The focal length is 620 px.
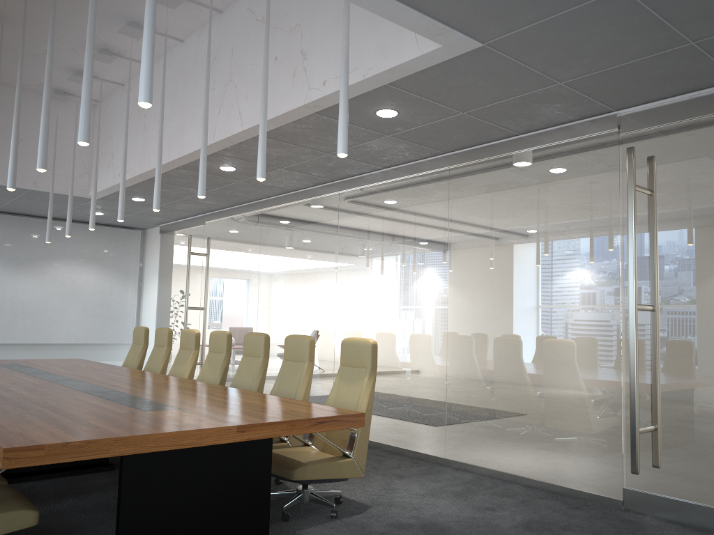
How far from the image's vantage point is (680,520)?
4.95m

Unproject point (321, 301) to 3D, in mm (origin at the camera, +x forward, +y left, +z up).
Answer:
(8706, 496, -486)

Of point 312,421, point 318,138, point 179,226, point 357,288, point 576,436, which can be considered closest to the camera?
point 312,421

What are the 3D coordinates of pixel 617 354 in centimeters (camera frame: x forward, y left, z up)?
(544, -229, -77)

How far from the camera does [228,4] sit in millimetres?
6802

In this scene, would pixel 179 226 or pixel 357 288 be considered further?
pixel 179 226

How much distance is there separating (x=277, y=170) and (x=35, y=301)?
23.0 ft

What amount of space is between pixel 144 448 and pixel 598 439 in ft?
13.0

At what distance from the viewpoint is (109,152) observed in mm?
9473

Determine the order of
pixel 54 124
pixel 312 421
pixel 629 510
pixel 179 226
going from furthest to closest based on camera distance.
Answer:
pixel 179 226 → pixel 54 124 → pixel 629 510 → pixel 312 421

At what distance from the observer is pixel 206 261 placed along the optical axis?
11.4 m

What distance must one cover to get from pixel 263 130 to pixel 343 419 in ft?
7.50

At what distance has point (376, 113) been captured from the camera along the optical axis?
5785 mm

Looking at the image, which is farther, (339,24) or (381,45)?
(339,24)

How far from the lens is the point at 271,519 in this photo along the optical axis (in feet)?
15.7

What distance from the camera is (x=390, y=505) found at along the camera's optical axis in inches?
207

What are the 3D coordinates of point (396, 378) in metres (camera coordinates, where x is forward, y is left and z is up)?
(7.47, -0.48, -1.34)

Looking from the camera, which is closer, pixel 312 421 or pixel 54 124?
pixel 312 421

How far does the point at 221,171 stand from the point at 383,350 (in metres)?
3.18

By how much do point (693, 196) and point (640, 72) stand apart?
1155mm

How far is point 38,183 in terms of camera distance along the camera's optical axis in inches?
377

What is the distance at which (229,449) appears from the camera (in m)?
3.93

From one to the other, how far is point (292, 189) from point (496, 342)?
420 cm
